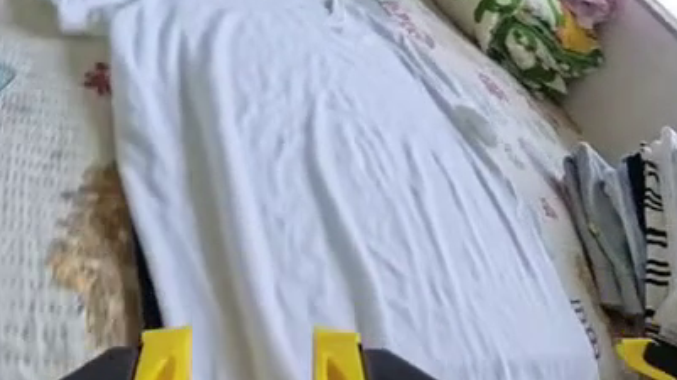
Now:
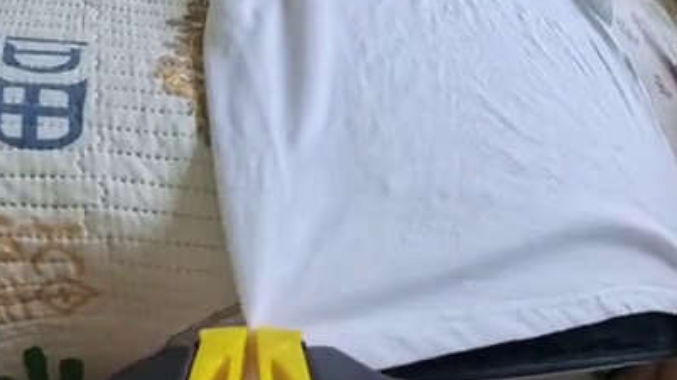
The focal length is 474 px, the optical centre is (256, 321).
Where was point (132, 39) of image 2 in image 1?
[23, 217]
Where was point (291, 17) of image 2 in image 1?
[187, 190]
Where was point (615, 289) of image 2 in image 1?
out of view
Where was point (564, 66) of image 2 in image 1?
[456, 213]
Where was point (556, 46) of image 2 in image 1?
[449, 192]
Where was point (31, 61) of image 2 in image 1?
out of view
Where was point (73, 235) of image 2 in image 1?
out of view
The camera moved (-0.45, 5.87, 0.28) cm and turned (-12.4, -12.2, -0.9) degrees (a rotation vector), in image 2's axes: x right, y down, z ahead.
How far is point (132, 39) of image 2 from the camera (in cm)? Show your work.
Same point in image 1: (23, 217)
Lens distortion: too large to triangulate
Depth ≈ 28.0 cm
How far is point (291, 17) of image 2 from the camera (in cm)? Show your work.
Same point in image 1: (187, 190)
Lens distortion: too large to triangulate
Depth ≈ 31.7 cm
